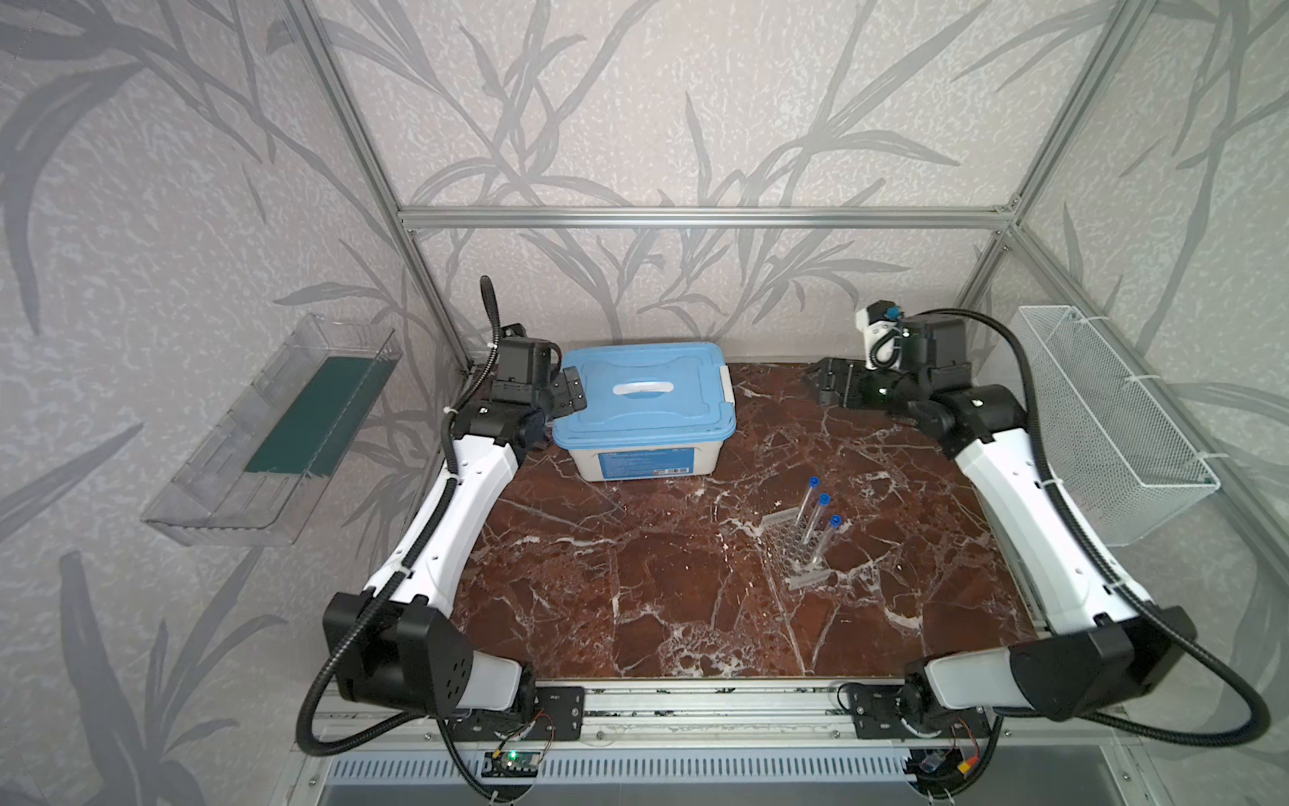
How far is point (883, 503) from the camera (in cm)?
99.0
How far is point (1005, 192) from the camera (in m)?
0.949
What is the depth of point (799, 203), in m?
0.971
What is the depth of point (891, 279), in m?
1.112
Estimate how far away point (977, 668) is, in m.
0.564
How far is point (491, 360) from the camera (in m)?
0.603
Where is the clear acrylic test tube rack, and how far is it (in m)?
(804, 565), 0.899 m
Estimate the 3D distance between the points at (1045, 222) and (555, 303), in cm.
100.2
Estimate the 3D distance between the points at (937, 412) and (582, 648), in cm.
65.8
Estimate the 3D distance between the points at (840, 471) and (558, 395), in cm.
62.3
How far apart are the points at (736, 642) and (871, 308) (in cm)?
57.3
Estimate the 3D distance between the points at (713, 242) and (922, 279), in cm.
48.7
